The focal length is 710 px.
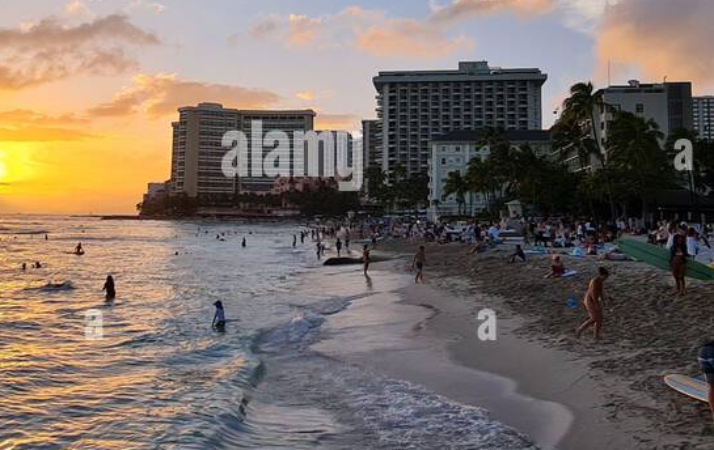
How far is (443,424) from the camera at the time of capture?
12545mm

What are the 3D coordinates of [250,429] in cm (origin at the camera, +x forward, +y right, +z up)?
(1261, -194, -367)

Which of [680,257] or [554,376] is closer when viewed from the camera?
[554,376]

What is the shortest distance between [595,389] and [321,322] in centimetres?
1321

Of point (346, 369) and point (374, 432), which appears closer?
point (374, 432)

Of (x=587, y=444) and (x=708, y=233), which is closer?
(x=587, y=444)

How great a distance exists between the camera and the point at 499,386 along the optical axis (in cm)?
1546

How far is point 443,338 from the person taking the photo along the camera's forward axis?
2158cm

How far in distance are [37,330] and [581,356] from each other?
1798 cm

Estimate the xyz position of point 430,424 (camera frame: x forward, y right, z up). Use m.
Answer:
(12.56, 1.22, -3.48)

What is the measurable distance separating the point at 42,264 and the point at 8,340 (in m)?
38.2

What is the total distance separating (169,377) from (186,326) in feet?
28.3

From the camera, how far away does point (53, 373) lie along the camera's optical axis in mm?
17253

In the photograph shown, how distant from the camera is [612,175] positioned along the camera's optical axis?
6588 cm

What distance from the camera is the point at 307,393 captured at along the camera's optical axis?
15433 mm

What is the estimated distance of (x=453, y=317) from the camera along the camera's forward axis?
2582 cm

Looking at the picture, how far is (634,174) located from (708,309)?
4843 cm

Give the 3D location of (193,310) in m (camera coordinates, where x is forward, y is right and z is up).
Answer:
(30.10, -7.14, -3.71)

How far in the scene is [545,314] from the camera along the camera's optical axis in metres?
24.4

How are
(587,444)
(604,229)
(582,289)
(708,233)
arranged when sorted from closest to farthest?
1. (587,444)
2. (582,289)
3. (708,233)
4. (604,229)

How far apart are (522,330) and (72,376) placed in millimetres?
12936

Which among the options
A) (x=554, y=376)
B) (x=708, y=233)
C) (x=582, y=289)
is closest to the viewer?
(x=554, y=376)

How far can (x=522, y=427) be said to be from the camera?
12.4 meters
